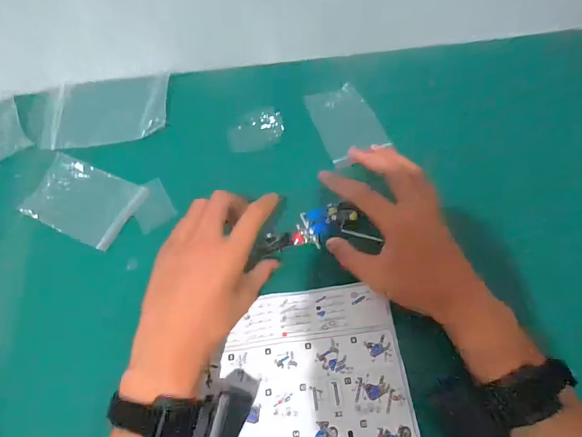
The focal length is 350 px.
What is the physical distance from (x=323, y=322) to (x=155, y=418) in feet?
0.560

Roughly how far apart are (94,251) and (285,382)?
0.267m

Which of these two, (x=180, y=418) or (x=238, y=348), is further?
(x=238, y=348)

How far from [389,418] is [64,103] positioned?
0.572 m

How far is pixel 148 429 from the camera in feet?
0.796

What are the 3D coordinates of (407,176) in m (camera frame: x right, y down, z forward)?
(0.113, -0.038, 0.335)

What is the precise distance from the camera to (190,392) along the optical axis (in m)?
0.267

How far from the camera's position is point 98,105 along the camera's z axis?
0.510 m

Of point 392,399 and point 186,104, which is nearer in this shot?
point 392,399

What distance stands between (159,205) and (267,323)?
197mm

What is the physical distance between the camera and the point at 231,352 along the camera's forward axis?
1.120ft

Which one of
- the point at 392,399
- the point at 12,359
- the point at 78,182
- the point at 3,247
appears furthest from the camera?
the point at 78,182

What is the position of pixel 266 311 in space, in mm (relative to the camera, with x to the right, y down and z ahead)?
(-23, 97, 355)

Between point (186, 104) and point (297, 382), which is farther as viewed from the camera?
point (186, 104)

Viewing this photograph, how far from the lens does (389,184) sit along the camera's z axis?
33.7 cm

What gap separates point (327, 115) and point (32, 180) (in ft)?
1.270

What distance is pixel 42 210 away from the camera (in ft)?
1.441

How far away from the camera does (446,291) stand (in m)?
0.315

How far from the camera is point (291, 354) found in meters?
0.333

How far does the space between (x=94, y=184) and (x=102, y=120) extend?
0.322 ft

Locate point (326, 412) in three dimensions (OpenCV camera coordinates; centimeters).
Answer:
(3.4, 17.9, 31.0)

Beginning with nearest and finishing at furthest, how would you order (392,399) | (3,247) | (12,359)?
(392,399) < (12,359) < (3,247)

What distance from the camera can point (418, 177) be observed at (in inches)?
13.28
